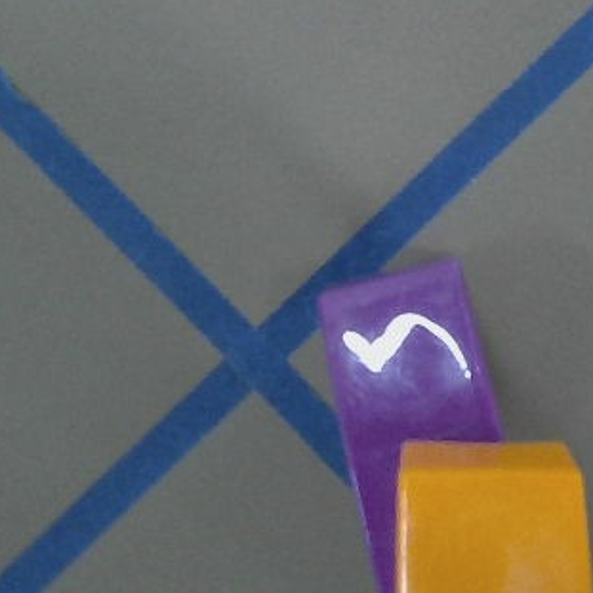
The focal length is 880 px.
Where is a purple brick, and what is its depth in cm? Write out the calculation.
Pixel: (407, 378)
Edge pixels: (346, 453), (498, 416)
Apparent size = √((498 − 346)² + (453 − 416)²) = 156 px
Physical size ≈ 3.2 cm
Depth = focal length × physical size / apparent size = 880 × 3.2 / 156 = 18.1 cm
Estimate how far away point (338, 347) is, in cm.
18.1
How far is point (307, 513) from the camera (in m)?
0.206
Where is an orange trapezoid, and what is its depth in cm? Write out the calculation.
Pixel: (496, 552)
Edge pixels: (397, 548), (590, 548)
Apparent size = 590 − 397 = 193 px
Physical size ≈ 3.2 cm
Depth = focal length × physical size / apparent size = 880 × 3.2 / 193 = 14.6 cm
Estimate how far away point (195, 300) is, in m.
0.207
